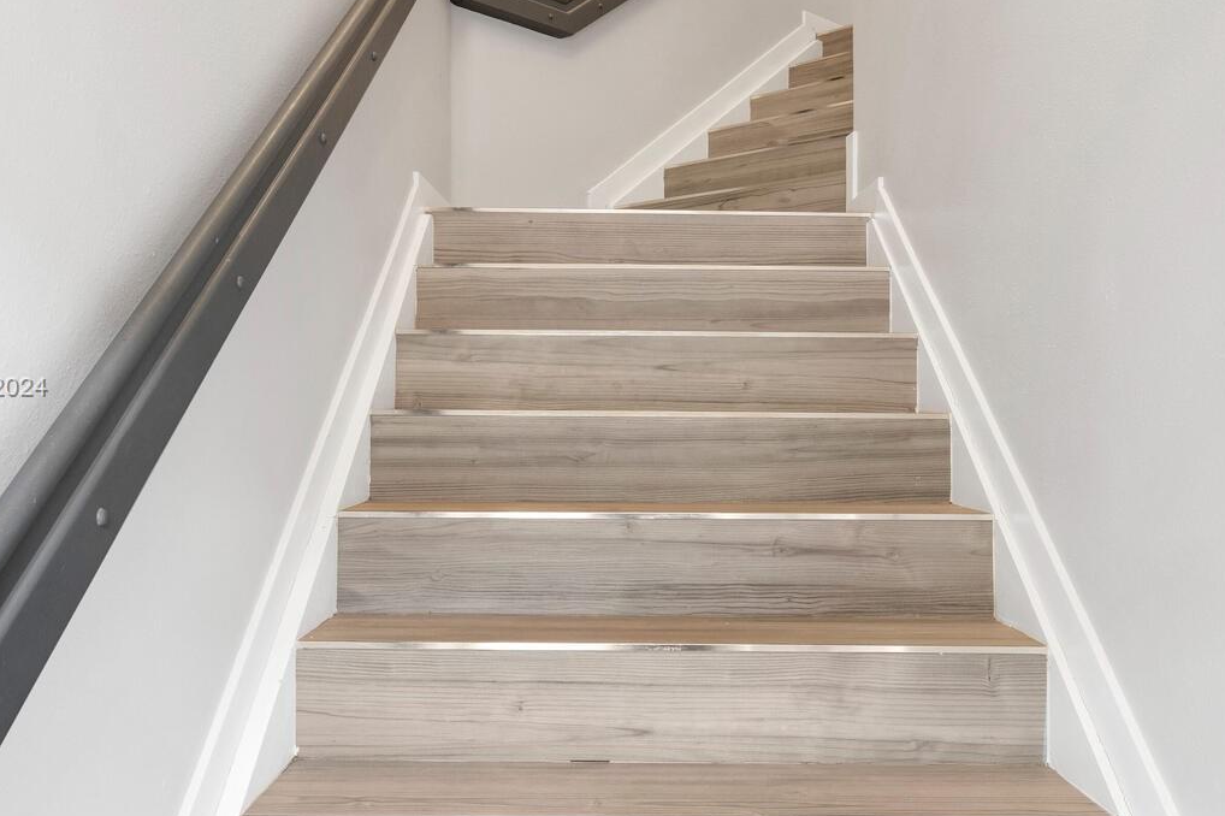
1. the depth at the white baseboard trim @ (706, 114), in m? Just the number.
3.74
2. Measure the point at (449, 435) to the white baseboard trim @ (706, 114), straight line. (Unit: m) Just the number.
2.04
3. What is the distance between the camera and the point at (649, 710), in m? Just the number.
1.55
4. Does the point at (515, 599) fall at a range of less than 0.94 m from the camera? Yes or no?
No
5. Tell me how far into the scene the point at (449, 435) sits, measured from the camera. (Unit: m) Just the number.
1.97
